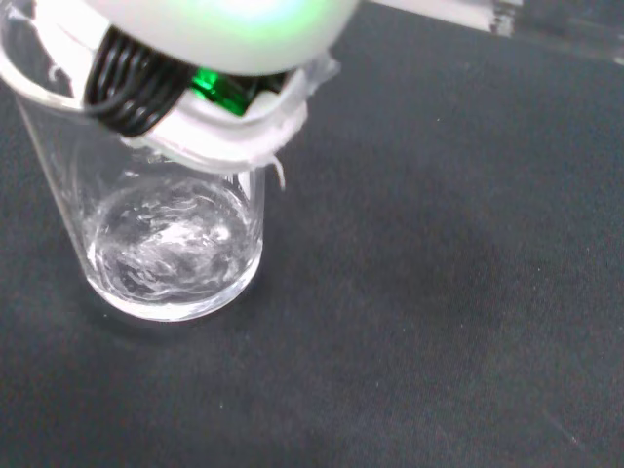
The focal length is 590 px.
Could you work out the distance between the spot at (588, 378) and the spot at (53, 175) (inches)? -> 7 in
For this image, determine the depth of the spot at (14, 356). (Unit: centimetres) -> 19 cm
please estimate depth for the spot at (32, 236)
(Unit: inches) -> 9 in
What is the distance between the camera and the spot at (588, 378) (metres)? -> 0.21 m
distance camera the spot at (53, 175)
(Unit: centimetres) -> 16 cm
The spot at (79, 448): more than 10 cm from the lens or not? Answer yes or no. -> yes
